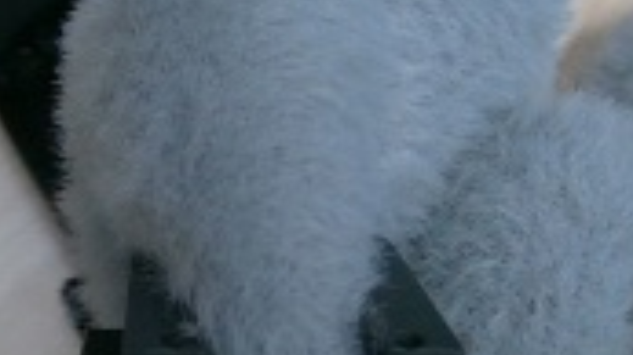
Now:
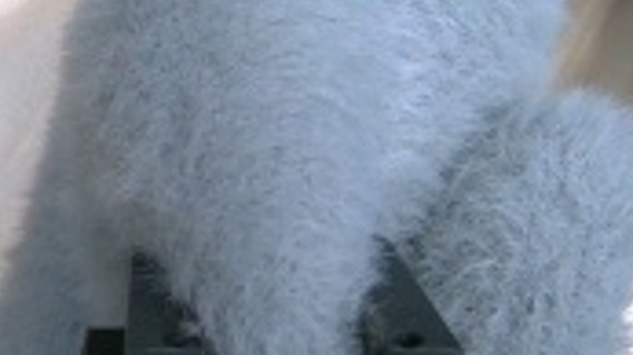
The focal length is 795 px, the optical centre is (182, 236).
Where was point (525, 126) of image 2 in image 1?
moved
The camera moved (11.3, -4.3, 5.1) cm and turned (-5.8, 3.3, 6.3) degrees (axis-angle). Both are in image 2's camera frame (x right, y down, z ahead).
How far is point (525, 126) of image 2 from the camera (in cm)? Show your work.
Same point in image 1: it moved, so can't triangulate
Depth by eye ≈ 11.8 cm
